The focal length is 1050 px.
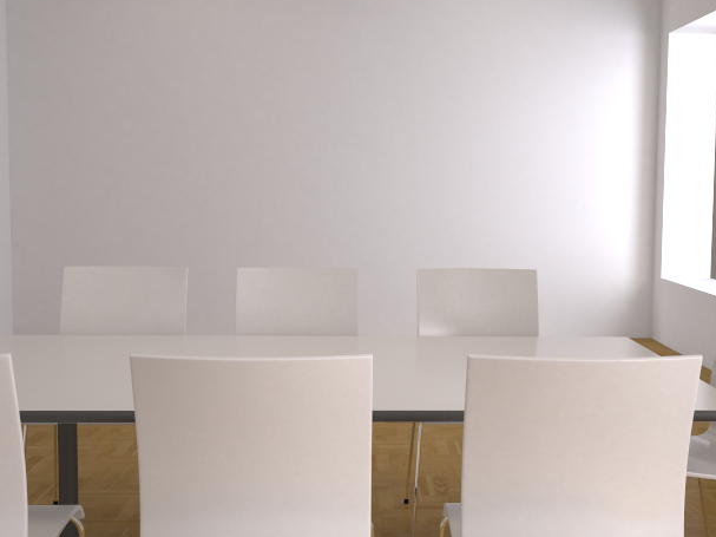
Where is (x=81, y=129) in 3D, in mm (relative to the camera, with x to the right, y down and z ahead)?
(-2176, -1100, 8403)

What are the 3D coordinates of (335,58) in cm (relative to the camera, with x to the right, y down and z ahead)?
(-18, -167, 835)

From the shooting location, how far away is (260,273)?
411 centimetres

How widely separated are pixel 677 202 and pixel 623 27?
1.47 meters

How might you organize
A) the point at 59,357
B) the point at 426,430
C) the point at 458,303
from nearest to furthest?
the point at 59,357 < the point at 458,303 < the point at 426,430

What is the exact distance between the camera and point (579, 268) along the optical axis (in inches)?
334

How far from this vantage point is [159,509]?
2.16 meters

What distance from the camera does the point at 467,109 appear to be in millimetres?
8388

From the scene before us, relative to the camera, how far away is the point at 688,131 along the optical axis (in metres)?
8.17

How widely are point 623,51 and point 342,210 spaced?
2605mm

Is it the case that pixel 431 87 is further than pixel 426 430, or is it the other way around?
pixel 431 87

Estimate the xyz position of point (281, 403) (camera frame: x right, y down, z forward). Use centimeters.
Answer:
(-15, 26, 207)

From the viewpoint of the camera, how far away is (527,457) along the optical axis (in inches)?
83.5

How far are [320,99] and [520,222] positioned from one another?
1894mm

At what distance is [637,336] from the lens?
8541 mm

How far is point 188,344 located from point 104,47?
542cm

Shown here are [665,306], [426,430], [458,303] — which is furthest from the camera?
[665,306]

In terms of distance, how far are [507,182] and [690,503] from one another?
4624 millimetres

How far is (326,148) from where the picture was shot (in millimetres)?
8410

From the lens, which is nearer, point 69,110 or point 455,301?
point 455,301

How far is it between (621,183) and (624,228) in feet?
1.21

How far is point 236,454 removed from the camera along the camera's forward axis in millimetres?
2112

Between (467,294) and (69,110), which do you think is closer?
(467,294)
